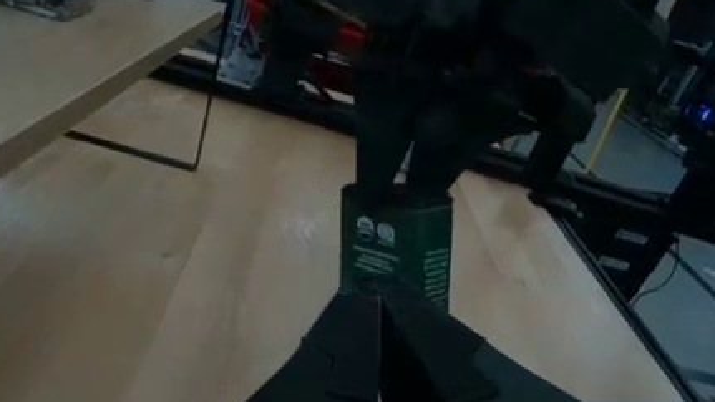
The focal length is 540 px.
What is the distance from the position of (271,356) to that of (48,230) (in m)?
0.173

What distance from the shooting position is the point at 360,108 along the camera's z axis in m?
0.267

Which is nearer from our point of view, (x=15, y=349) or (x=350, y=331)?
(x=350, y=331)

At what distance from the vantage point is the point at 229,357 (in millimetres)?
301

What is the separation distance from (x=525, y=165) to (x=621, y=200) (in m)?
0.141

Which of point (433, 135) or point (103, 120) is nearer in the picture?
point (433, 135)

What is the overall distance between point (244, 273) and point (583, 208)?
0.543 metres

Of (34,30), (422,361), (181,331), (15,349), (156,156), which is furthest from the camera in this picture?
(156,156)

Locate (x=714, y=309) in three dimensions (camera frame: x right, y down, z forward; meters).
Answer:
(1.536, 0.470, 2.377)

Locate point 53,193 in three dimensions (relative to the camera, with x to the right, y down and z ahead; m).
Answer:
(-0.223, -0.005, 0.381)

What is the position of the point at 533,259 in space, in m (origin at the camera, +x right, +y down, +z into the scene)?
(0.176, 0.059, 0.549)

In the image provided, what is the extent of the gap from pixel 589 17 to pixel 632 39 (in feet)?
0.076

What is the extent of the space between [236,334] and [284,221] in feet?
0.488

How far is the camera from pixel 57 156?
1.402 ft

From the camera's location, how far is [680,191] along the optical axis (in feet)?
2.530

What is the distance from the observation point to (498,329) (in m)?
0.416

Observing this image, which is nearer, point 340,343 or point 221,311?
point 340,343

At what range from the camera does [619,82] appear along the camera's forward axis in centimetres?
23.0

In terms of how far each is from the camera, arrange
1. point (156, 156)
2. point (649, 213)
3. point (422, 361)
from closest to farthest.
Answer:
point (422, 361) → point (156, 156) → point (649, 213)

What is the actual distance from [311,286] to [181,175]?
6.62 inches

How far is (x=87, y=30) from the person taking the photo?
0.256 meters

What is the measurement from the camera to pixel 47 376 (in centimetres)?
25.1

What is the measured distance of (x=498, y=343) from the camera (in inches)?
15.75
